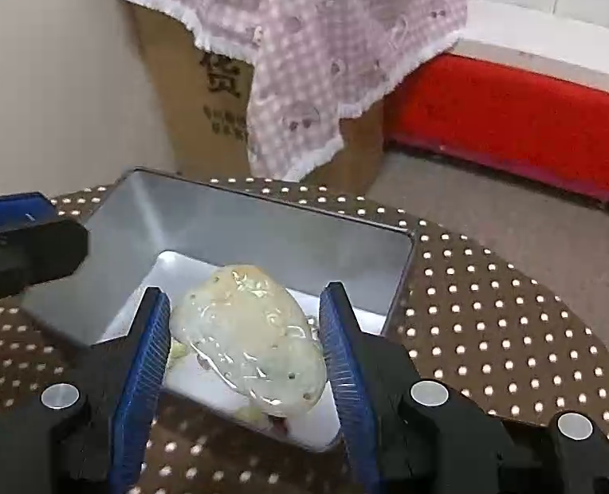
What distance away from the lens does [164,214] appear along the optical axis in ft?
0.814

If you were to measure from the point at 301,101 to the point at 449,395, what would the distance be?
73.6 cm

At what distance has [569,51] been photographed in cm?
100.5

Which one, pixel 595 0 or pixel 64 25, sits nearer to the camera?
pixel 64 25

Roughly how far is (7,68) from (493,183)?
3.966 ft

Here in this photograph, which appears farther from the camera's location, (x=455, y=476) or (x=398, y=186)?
(x=398, y=186)

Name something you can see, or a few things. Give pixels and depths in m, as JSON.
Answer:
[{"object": "pale carved stone", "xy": [252, 342], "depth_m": 0.116}]

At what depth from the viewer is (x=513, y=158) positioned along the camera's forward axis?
1.185 meters

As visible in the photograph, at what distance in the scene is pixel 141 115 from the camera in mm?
1095

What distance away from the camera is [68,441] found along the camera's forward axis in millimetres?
69

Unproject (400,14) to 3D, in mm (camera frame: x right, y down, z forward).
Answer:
(220, -491, 968)

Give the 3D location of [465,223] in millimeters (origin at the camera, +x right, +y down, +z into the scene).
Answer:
(411, -52, 1216)

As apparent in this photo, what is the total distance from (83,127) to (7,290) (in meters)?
0.970

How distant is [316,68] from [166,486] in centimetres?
68.7

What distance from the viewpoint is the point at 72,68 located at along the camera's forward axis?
2.835ft

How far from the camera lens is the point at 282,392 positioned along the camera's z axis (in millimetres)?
112

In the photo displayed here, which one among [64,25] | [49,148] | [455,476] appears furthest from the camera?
[49,148]

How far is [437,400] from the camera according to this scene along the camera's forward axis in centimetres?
8.0
